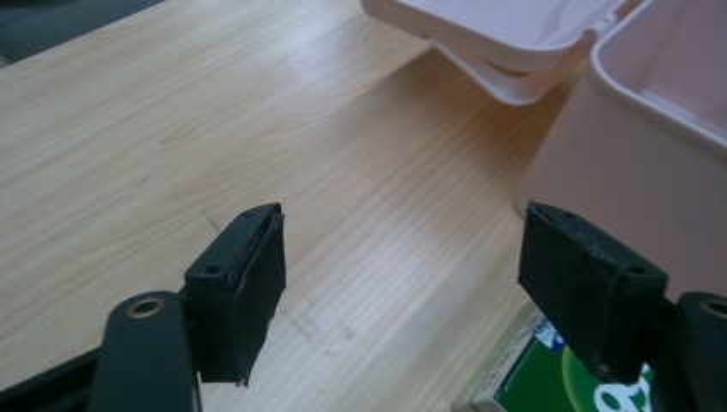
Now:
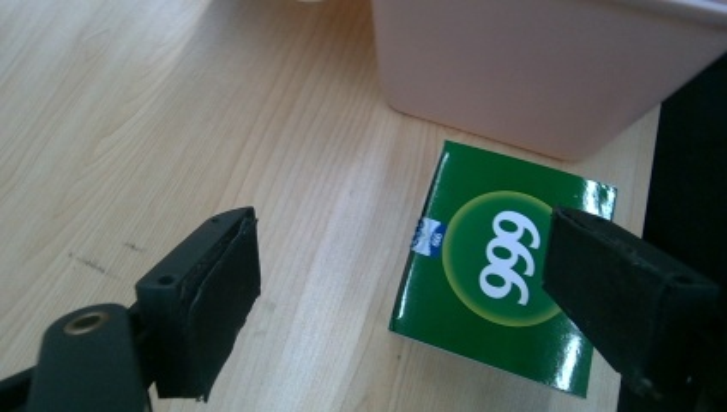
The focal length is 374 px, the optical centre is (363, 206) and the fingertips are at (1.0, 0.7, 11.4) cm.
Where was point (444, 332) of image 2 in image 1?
out of view
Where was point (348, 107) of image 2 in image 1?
[479, 195]
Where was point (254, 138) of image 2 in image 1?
[390, 186]
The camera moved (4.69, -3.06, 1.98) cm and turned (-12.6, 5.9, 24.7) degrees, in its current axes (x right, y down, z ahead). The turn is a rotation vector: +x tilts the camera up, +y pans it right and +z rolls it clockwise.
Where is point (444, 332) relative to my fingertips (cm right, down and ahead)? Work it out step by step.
In image 1: out of view, so can't triangulate
Estimated depth ≈ 14.3 cm
Right of the camera = (x - centre x) * depth / focal length = (444 - 363) * 14.3 / 374 = 3.1 cm
Down from the camera = (y - centre y) * depth / focal length = (332 - 206) * 14.3 / 374 = 4.8 cm
Offset = (right, down, depth) - fingertips = (3.1, 4.8, 14.3) - (1.0, 0.7, 11.4) = (2.1, 4.1, 2.9) cm
Would the fingertips close on that exact spot? no
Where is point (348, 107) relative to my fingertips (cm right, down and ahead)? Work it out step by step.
In image 1: (479, 195)
Lens distortion: small
Corrected for the turn = (479, 195) rotated by (12.6, -5.9, -24.7) degrees = (410, 74)
Parallax in x = 410 - 348 = 62 px
Pixels from centre = 410 - 363 = 47 px
Depth = (focal length * move right - pixels from centre * move ahead) / parallax = (374 * 4.69 - 47 * 1.98) / 62 = (1754.06 - 93.06) / 62 = 1661 / 62 = 26.8 cm
Right of the camera = (x - centre x) * depth / focal length = (348 - 363) * 26.8 / 374 = -1.1 cm
Down from the camera = (y - centre y) * depth / focal length = (107 - 206) * 26.8 / 374 = -7.1 cm
Offset = (right, down, depth) - fingertips = (-1.1, -7.1, 26.8) - (1.0, 0.7, 11.4) = (-2.1, -7.8, 15.4) cm
Would the fingertips close on that exact spot? no
